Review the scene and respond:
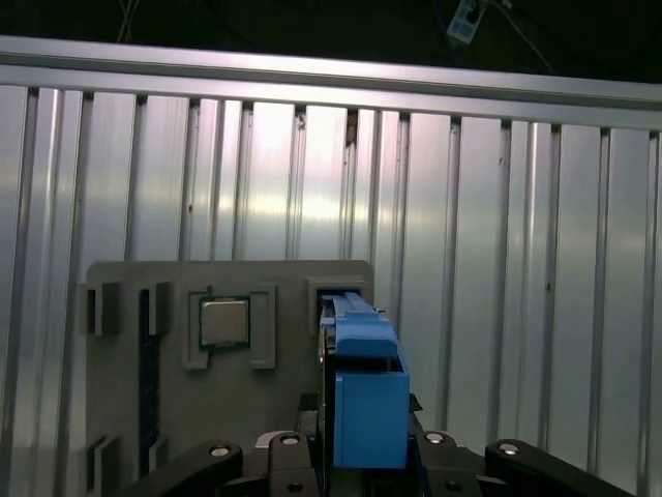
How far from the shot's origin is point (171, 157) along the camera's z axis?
30.8cm

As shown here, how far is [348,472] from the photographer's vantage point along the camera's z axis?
0.116 m

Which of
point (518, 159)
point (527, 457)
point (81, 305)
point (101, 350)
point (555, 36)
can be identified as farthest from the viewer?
point (555, 36)

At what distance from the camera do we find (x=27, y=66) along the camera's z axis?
305mm

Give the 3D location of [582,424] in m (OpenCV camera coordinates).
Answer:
(0.196, 0.131, 0.313)

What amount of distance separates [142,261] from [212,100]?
13.1 cm

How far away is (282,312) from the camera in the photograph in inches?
11.68

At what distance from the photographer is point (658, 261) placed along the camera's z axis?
12.55 inches

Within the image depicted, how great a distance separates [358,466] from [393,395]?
22 mm

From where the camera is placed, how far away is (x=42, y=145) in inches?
11.99

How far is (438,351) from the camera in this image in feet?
1.018

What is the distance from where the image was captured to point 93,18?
1.142m

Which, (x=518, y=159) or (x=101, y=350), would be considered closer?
(x=101, y=350)

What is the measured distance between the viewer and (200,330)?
0.286 metres

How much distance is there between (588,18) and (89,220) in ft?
4.765

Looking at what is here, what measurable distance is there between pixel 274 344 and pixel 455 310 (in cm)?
13.8

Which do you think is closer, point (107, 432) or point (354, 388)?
point (354, 388)

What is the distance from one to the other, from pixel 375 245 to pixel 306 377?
0.109 metres

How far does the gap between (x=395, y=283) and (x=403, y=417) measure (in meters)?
0.201

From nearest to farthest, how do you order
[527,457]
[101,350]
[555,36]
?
[527,457] < [101,350] < [555,36]

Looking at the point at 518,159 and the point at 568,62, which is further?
the point at 568,62

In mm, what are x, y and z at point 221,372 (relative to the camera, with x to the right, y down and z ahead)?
(-77, 86, 295)

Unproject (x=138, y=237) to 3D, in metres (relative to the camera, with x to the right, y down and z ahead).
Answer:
(-0.142, -0.012, 0.305)
